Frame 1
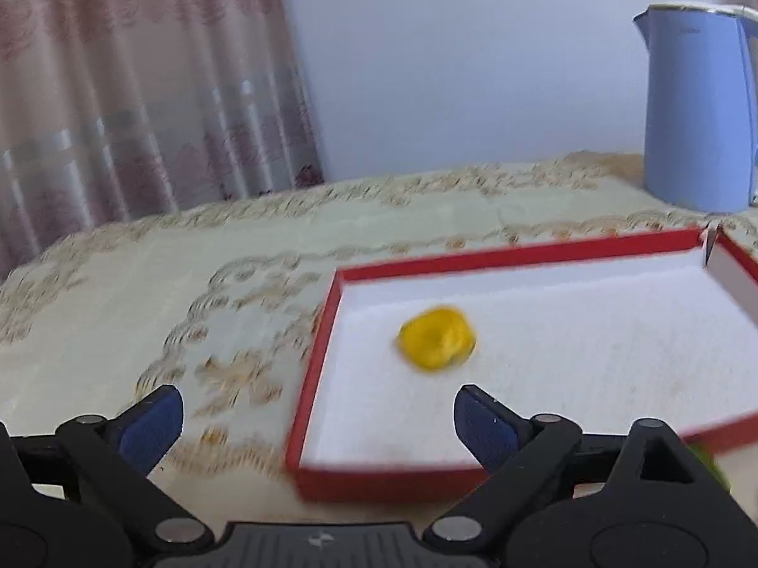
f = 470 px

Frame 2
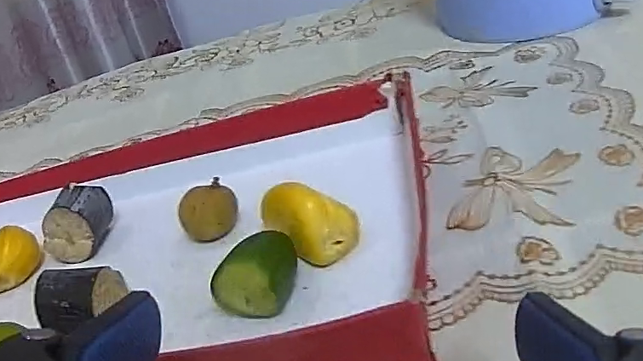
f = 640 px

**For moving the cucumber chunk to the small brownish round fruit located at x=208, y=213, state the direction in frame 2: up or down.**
up

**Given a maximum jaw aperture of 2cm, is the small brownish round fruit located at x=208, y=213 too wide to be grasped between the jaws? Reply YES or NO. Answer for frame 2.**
YES.

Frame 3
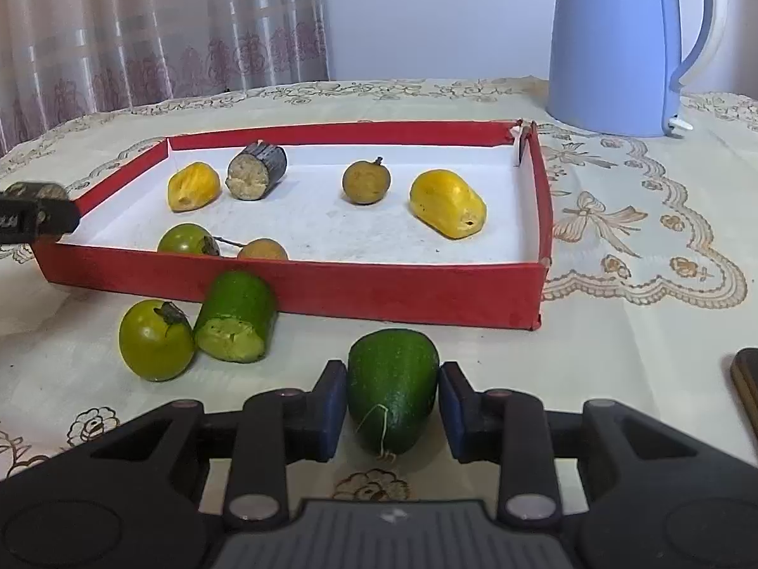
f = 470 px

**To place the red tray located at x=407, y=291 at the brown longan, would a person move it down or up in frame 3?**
up

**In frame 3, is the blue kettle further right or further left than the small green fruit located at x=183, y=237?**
right

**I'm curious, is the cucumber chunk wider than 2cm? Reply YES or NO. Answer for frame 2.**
YES.

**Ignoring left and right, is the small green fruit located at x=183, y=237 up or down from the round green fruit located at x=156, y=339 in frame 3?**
up

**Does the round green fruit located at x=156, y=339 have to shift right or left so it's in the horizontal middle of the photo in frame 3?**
right

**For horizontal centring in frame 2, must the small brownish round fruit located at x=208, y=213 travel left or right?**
right

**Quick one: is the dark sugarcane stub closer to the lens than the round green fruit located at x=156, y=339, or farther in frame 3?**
farther

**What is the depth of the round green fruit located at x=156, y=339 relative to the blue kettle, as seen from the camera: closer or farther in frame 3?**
closer

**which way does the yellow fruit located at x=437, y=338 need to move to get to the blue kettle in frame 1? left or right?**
right

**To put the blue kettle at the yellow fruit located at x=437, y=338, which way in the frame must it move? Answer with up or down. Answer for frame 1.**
down

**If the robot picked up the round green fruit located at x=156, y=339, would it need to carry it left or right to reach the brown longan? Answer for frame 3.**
right

